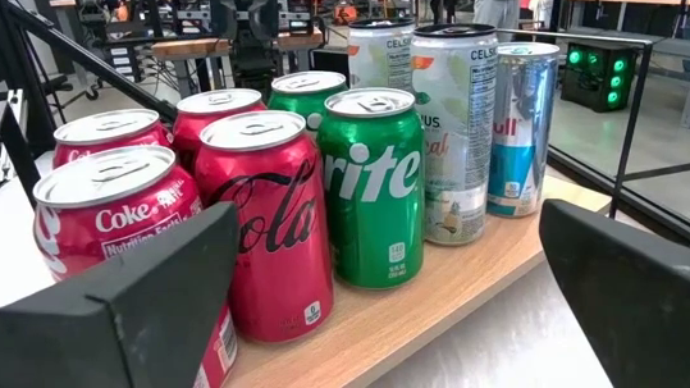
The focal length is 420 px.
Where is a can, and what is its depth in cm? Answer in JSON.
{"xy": [370, 136], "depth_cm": 23.3}
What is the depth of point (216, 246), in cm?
9.3
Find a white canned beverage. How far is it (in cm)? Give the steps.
Location: (379, 36)
Opposite edges: (349, 51), (409, 54)
Size in the image = sqrt((409 - 349)^2 + (54 - 51)^2) = 60 px
Real size: about 4.2 cm
Depth = focal length * real size / size in the image = 420 * 4.2 / 60 = 29.4 cm
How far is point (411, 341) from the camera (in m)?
0.242
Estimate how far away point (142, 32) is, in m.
2.339
